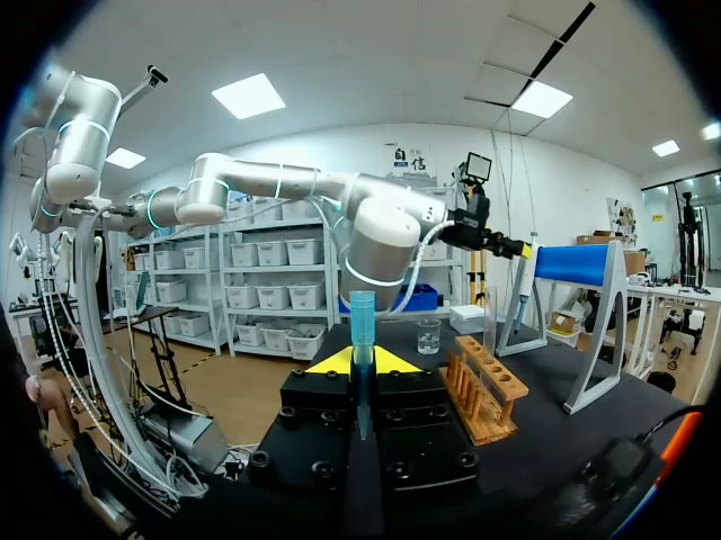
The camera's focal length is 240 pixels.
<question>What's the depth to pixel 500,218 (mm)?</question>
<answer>2469mm.</answer>
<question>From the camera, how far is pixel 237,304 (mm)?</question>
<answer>2132mm.</answer>
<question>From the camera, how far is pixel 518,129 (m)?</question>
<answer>2.319m.</answer>
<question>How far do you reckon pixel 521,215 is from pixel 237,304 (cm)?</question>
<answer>340.3cm.</answer>
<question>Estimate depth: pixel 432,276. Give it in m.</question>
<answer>2.520m.</answer>
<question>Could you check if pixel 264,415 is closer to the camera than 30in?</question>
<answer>No.</answer>
